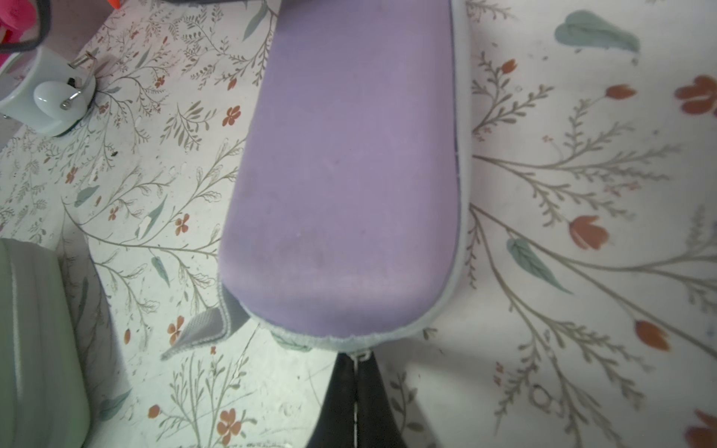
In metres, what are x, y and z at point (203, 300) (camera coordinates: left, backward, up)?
(0.085, -0.140, -0.043)

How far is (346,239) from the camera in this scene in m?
0.073

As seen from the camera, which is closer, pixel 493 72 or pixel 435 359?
pixel 435 359

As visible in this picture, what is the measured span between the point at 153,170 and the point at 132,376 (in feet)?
0.452

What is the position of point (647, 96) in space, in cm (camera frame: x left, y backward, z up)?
(-11.0, -9.4, 4.3)

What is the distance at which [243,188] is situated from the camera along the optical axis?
92 millimetres

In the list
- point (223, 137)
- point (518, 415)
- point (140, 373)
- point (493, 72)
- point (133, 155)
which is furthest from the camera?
point (133, 155)

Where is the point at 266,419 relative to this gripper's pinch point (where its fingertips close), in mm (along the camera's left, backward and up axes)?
(39, -12, -30)

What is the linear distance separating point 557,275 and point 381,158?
0.072m

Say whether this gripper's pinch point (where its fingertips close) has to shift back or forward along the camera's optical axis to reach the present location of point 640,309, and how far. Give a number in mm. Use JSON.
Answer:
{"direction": "back", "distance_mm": 18}

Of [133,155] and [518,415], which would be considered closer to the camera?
[518,415]

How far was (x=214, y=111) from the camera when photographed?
195mm

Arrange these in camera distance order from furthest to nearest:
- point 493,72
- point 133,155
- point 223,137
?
point 133,155 > point 223,137 > point 493,72

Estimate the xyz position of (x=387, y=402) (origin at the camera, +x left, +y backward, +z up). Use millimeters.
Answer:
(-9, -68, -47)

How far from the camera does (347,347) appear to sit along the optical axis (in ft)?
0.259

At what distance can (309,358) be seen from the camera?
0.109 m

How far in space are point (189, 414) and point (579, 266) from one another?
0.178 m

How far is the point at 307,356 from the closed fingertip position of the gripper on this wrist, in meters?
0.027

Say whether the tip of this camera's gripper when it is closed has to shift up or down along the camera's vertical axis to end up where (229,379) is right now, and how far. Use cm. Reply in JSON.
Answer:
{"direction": "down", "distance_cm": 2.1}

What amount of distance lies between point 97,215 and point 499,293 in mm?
295

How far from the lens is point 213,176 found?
0.559 feet

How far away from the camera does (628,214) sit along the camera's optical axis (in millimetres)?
85

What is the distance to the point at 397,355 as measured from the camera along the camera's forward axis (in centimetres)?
9.7

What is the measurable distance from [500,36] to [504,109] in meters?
0.042

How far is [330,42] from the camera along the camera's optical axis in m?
0.105

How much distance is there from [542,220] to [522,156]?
0.085ft

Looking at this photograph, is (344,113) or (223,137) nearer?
(344,113)
